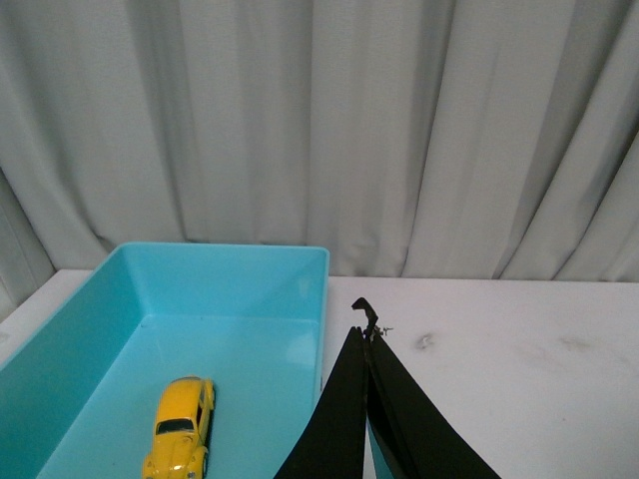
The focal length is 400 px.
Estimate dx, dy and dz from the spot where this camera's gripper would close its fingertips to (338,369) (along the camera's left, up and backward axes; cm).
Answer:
(0.5, -0.4, 2.1)

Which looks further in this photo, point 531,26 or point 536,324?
point 536,324

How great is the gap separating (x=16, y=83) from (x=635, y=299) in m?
0.807

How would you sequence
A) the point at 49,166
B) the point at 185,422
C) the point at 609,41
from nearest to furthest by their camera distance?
the point at 185,422 → the point at 609,41 → the point at 49,166

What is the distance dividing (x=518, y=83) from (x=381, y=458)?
0.427 metres

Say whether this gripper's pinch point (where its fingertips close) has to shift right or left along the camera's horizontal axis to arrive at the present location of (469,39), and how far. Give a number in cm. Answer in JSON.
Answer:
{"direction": "right", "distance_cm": 13.5}

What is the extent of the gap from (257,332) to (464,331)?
25.4 centimetres

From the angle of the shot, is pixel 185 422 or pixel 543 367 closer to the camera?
pixel 185 422

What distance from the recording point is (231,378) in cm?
42.2

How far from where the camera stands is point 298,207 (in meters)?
0.516

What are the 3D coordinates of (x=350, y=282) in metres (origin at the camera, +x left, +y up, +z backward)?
(-0.046, -0.054, -0.575)

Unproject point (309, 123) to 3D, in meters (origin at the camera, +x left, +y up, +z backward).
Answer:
(0.011, 0.139, -0.453)

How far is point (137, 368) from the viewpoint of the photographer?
43.5 cm

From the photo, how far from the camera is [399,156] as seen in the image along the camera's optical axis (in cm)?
46.2

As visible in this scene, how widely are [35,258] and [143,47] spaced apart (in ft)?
1.146

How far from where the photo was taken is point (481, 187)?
47.3 cm

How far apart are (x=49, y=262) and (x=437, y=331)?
55.9 centimetres

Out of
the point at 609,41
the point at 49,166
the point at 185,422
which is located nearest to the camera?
the point at 185,422

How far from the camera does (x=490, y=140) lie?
0.436 metres

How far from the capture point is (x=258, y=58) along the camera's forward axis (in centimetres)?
41.1

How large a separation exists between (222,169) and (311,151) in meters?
0.112

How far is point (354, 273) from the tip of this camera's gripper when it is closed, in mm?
484

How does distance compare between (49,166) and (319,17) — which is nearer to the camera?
(319,17)

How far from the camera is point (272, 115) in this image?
0.447 meters

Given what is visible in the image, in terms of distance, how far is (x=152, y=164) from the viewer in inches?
18.74

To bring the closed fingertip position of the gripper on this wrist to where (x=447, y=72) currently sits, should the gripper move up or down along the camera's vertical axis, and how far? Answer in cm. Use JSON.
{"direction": "up", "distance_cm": 19.5}

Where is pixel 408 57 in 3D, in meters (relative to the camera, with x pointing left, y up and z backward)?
(-0.091, 0.190, -0.400)
